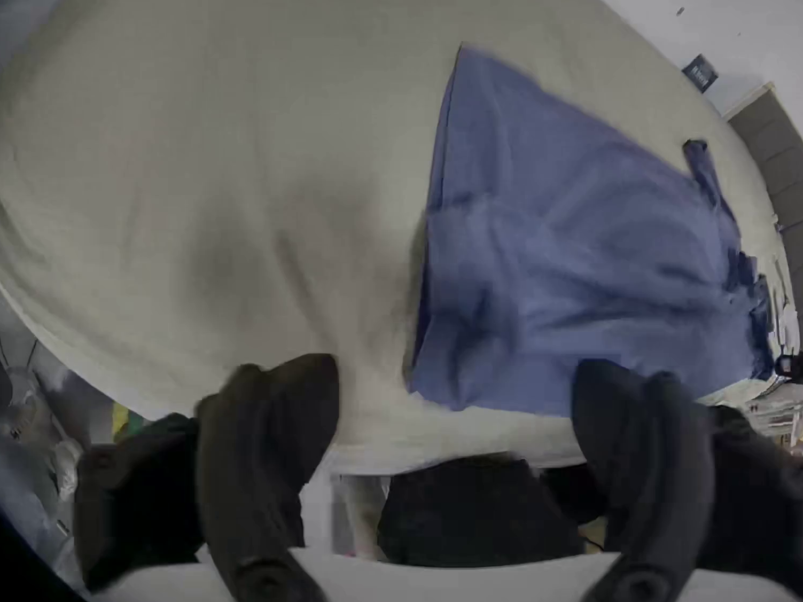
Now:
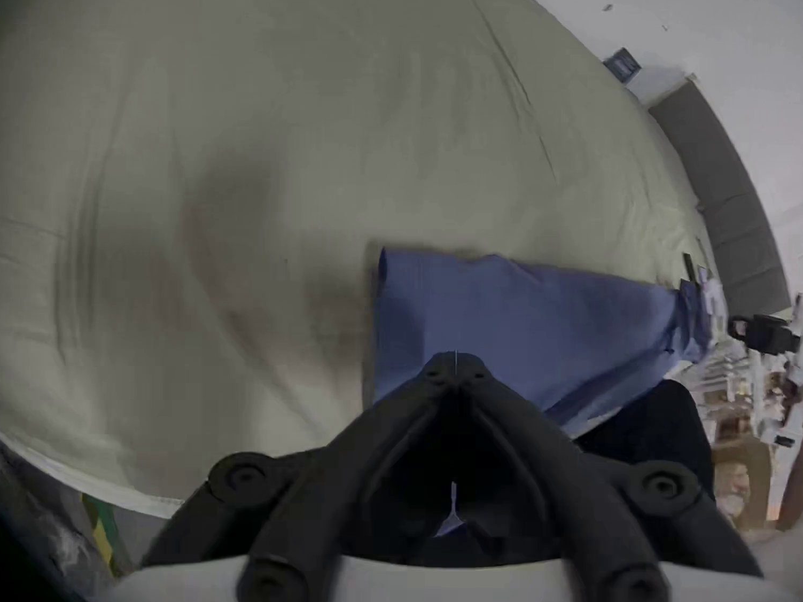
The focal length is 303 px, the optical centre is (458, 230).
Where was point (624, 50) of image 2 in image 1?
[701, 57]
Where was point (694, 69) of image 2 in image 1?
[771, 77]
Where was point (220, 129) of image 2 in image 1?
[295, 100]
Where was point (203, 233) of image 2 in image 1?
[271, 176]
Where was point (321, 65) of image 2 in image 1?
[386, 56]
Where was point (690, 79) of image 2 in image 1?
[768, 88]
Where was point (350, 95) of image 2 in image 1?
[411, 80]
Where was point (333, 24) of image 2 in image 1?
[398, 23]
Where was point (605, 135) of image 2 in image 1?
[676, 138]
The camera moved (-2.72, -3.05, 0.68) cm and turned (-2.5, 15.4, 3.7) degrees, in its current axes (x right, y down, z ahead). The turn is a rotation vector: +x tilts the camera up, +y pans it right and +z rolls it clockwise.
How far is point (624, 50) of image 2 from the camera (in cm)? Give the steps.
Same point in image 1: (701, 57)
Lens distortion: too large to triangulate
Depth by eye: about 107.4 cm
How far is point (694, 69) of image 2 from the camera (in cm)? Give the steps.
Same point in image 1: (771, 77)
Lens distortion: too large to triangulate
Depth by eye: about 109.1 cm
